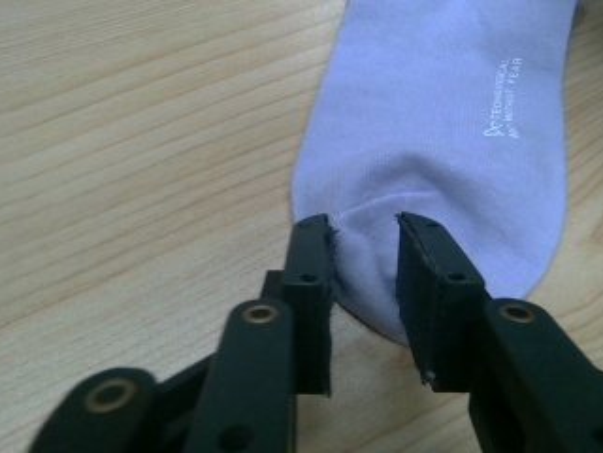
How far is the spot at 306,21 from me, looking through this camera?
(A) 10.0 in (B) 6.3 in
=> (B) 6.3 in
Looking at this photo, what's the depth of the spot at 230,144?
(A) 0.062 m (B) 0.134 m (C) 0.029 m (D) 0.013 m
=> (B) 0.134 m
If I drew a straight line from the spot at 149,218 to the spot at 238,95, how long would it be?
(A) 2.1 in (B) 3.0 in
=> (A) 2.1 in
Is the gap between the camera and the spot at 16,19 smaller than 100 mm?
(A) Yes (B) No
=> (B) No
